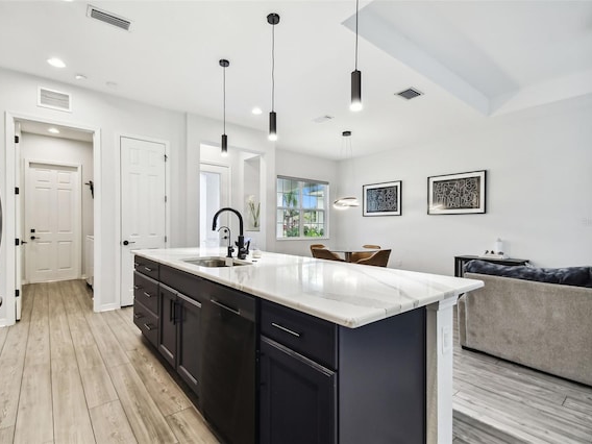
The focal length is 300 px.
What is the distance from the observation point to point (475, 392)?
217 centimetres

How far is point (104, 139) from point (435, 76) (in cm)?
426

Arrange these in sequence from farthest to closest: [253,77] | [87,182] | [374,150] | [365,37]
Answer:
[374,150] → [87,182] → [253,77] → [365,37]

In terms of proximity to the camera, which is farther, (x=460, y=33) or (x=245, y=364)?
(x=460, y=33)

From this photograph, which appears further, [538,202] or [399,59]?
[538,202]

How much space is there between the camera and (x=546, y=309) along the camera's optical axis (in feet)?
7.88

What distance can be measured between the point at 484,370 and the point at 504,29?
3.22m

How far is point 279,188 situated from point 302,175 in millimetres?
652

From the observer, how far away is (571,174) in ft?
14.8

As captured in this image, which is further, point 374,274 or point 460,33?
point 460,33

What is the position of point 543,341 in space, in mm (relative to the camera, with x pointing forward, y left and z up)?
(2422, -1912, -924)

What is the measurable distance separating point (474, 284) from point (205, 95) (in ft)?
12.6

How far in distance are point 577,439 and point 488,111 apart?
14.4 feet

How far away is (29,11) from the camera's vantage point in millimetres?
2474

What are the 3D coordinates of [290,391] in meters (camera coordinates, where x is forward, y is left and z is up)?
(1.18, 0.02, -0.66)

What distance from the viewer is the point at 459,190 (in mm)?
5689

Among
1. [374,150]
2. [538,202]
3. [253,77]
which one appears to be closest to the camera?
[253,77]

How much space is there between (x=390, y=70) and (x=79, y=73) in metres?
3.54

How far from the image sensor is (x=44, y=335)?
3.01m

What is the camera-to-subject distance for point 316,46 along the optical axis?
2927 mm

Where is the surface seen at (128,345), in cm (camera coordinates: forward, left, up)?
(280, 158, -116)

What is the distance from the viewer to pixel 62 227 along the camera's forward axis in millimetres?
5700

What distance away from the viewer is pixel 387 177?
22.6 feet
